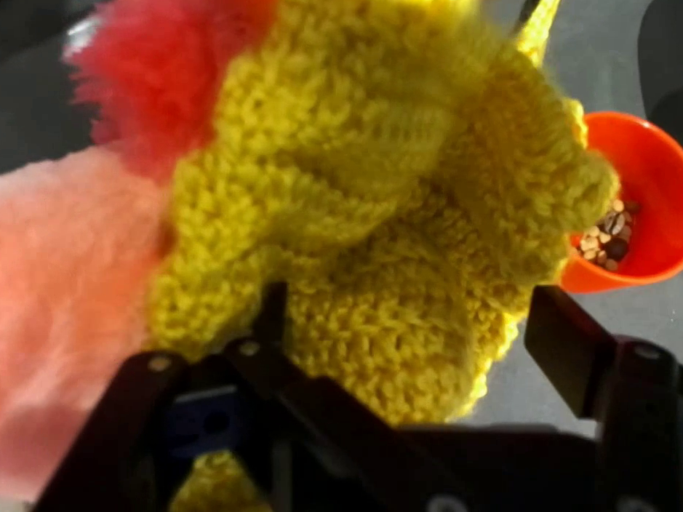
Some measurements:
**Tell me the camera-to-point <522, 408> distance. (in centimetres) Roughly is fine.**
23

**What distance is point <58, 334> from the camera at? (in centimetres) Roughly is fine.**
11

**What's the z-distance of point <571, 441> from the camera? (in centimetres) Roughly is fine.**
10

